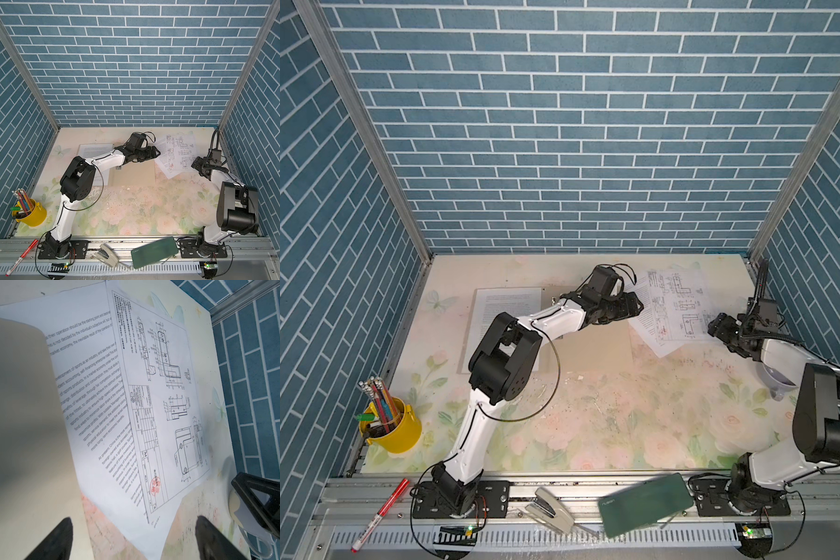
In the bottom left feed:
What lateral offset separates the text sheet at (90, 376) from the gripper's fingertips? Round it. Answer: Left by 5 cm
You're trying to reach the red stamp at (155, 486). Move left or right? Answer: Right
After a 7.4 cm push forward along its pointing axis, is the end effector still shy of the red stamp at (155, 486)? True or false? Answer: True
